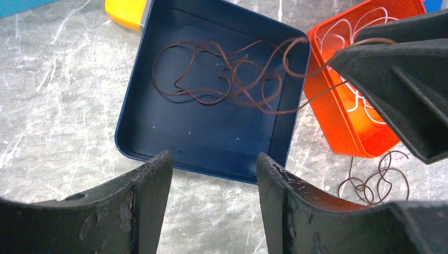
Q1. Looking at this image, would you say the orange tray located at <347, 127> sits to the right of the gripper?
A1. Yep

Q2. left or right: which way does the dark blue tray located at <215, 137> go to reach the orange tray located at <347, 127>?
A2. Right

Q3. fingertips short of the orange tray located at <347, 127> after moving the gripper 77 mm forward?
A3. Yep

